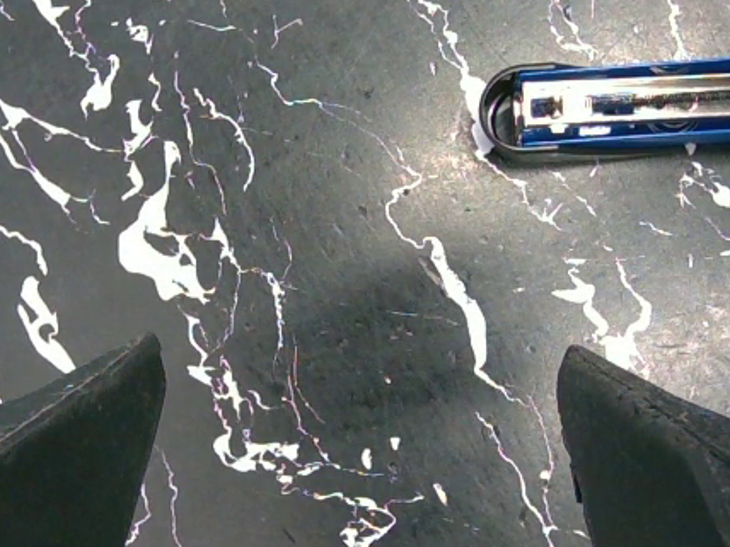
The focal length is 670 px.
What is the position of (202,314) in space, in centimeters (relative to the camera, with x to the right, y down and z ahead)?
(-5.9, 1.5, 24.2)

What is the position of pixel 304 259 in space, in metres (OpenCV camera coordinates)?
(-0.021, -0.005, 0.237)

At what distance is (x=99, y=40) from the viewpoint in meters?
0.240

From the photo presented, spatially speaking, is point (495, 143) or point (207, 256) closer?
point (495, 143)

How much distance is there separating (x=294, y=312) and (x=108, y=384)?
122 mm

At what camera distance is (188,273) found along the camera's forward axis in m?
0.242

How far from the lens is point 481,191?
0.753ft

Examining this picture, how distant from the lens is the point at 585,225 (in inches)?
8.92

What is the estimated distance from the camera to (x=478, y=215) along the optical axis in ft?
0.754

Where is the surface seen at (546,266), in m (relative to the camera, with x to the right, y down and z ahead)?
(0.062, -0.002, 0.229)

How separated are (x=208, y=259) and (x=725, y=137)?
0.174 metres

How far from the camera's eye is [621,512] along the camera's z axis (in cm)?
11.0

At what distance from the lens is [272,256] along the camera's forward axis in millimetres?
238

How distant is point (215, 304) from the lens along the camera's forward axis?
0.241 meters

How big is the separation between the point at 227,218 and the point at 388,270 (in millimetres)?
60

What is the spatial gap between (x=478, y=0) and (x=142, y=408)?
0.172 metres

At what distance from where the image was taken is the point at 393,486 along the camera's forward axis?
0.238 meters

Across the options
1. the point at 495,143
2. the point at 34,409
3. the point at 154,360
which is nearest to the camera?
the point at 34,409

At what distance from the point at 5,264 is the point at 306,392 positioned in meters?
0.123

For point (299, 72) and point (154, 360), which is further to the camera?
point (299, 72)

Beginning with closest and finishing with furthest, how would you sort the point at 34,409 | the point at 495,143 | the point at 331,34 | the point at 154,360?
the point at 34,409 → the point at 154,360 → the point at 495,143 → the point at 331,34

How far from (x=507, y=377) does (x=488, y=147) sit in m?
0.079

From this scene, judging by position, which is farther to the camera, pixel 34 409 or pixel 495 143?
pixel 495 143
